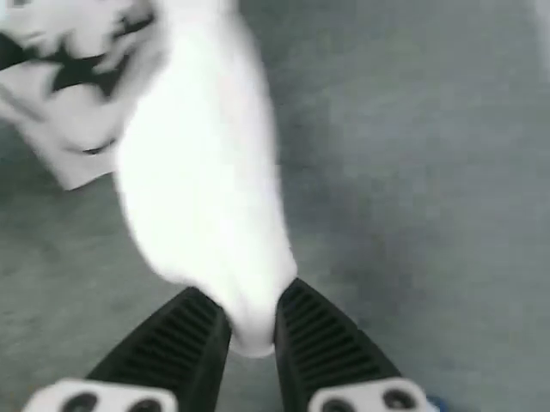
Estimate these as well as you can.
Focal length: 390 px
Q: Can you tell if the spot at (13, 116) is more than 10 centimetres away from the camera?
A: Yep.
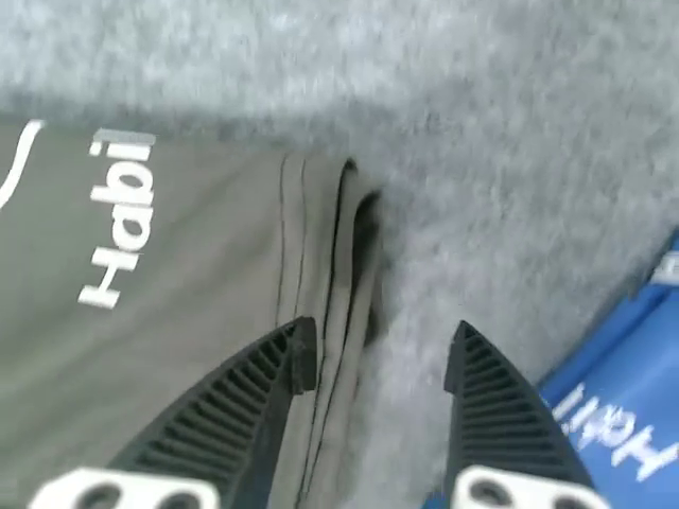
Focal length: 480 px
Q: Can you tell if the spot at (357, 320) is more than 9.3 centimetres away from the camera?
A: Yep.
